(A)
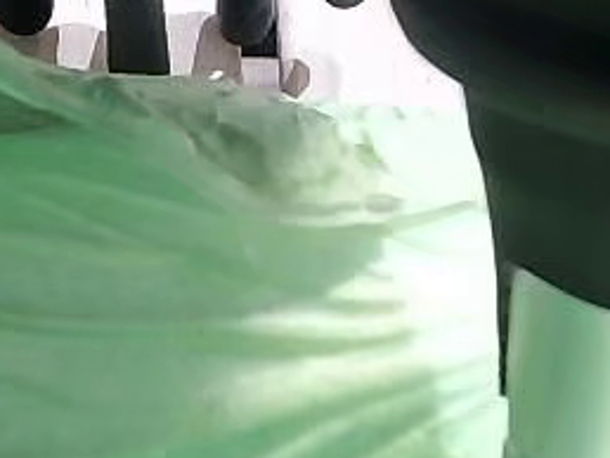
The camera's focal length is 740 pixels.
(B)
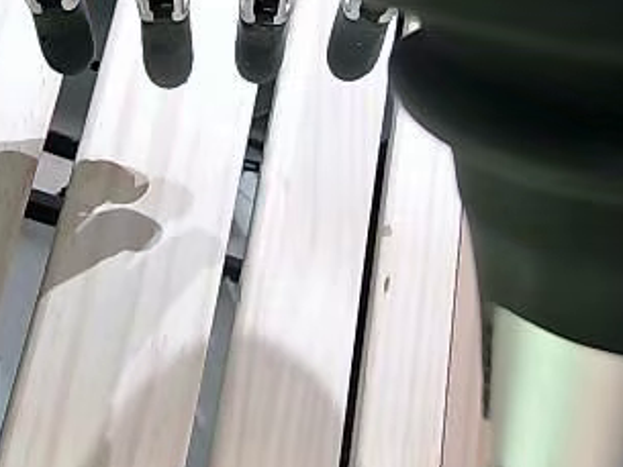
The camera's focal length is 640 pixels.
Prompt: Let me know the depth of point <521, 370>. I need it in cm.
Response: approximately 8.9 cm

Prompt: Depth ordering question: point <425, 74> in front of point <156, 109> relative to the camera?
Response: yep

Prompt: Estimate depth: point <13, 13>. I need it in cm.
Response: approximately 19.2 cm

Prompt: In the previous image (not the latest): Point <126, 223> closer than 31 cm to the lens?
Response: yep

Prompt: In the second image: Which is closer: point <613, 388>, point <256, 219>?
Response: point <613, 388>

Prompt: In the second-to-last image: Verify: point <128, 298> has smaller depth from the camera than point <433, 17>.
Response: nope

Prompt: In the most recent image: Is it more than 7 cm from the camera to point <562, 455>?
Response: yep

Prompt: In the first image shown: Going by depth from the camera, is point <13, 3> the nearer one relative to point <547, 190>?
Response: nope

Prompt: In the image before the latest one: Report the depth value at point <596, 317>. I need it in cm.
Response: approximately 8.2 cm

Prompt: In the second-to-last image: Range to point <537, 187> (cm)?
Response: approximately 7.5 cm

